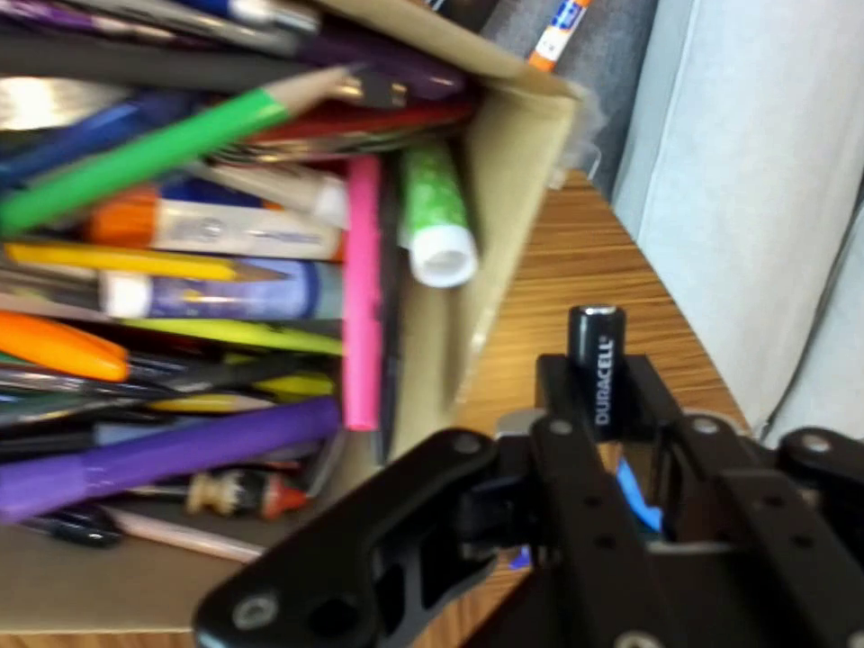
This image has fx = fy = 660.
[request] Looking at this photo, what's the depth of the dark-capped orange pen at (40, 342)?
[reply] approximately 20.2 centimetres
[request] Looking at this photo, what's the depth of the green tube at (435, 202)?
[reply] approximately 21.6 centimetres
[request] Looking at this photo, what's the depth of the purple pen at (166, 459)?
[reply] approximately 22.6 centimetres
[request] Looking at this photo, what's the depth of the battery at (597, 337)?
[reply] approximately 15.6 centimetres
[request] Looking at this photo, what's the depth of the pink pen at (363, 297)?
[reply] approximately 20.9 centimetres
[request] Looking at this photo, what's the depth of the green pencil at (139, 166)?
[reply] approximately 17.4 centimetres
